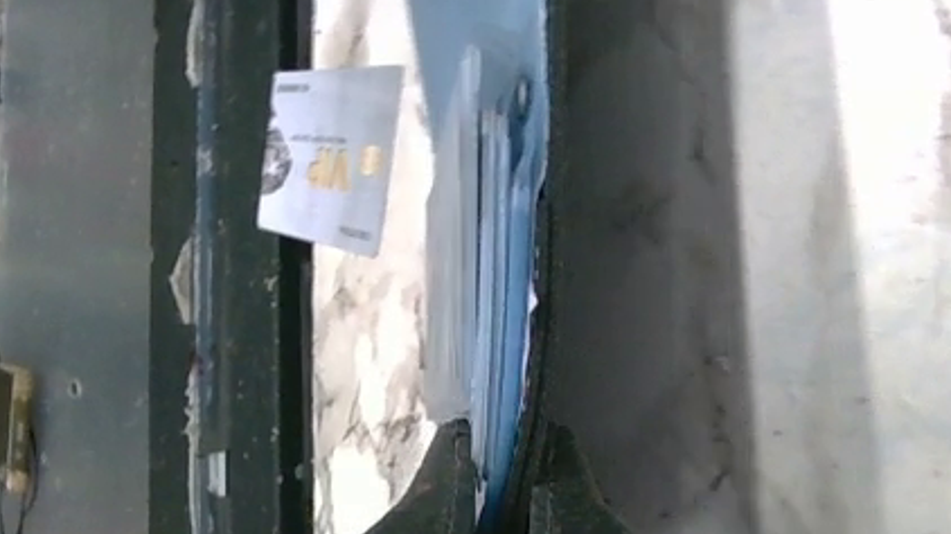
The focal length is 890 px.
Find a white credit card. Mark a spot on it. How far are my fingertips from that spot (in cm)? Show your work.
Where the fingertips would meet: at (522, 447), depth ≈ 14.9 cm
White credit card: at (332, 116), depth ≈ 27.5 cm
Ahead = object depth - fingertip depth = 27.5 - 14.9 = 12.6 cm
Right of the fingertips ≈ -6.4 cm
Down from the fingertips ≈ -8.6 cm
Straight-line distance = sqrt(ahead^2 + right^2 + down^2) = sqrt(12.6^2 + (-6.4)^2 + (-8.6)^2) = 16.5 cm
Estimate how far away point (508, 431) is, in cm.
11.7
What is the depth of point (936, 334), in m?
0.13
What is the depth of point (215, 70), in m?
0.35
